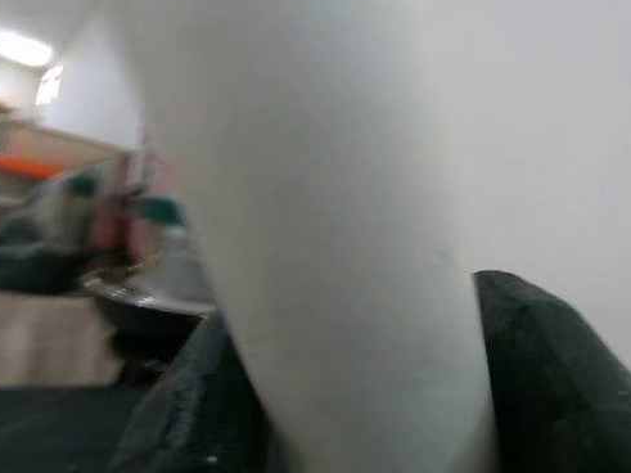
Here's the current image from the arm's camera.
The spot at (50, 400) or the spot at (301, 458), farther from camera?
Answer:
The spot at (50, 400)
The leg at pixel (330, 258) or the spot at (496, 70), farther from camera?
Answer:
The spot at (496, 70)
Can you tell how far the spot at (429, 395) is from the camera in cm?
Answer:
6.1 cm
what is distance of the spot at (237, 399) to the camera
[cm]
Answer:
6.3 cm
